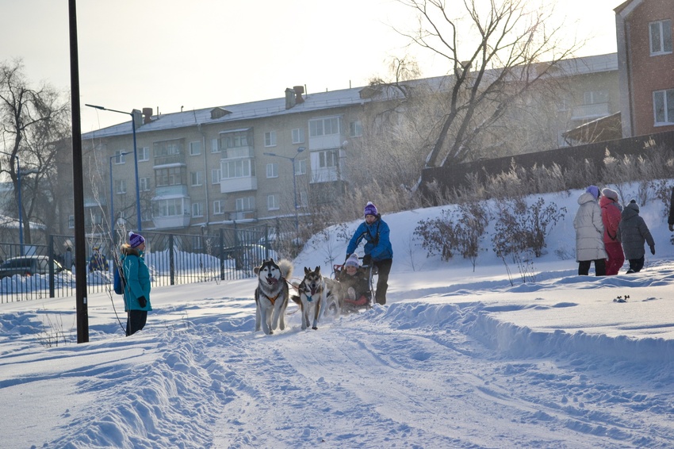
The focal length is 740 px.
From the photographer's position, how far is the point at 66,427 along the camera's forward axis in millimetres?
4711

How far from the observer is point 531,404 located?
5.36 m

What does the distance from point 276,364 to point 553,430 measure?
12.3 feet

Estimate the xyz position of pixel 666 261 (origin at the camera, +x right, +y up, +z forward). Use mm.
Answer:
(7514, -841, 16969)

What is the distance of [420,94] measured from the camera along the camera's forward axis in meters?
39.1

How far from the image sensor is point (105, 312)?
49.9 feet

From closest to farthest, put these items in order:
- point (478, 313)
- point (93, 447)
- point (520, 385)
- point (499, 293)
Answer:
point (93, 447) → point (520, 385) → point (478, 313) → point (499, 293)

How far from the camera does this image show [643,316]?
7832mm

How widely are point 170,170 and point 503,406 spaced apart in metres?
73.5

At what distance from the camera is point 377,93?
37406 millimetres

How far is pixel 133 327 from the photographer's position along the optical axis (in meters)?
11.4

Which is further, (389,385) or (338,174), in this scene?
(338,174)

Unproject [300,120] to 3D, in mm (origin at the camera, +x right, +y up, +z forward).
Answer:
(-3416, 9796, 70438)

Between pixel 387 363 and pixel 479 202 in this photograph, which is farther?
pixel 479 202

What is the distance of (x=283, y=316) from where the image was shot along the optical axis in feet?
38.8

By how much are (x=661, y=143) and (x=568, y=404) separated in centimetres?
2006

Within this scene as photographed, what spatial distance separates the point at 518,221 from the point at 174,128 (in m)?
58.2

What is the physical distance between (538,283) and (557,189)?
11.2 m

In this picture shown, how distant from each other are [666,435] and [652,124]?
34.7m

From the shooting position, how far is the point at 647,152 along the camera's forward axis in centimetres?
2314

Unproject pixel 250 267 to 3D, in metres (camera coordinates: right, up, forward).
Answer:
(-3.21, -1.60, 27.50)

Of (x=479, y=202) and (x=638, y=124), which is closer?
(x=479, y=202)

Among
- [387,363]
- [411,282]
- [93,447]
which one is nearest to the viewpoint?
[93,447]
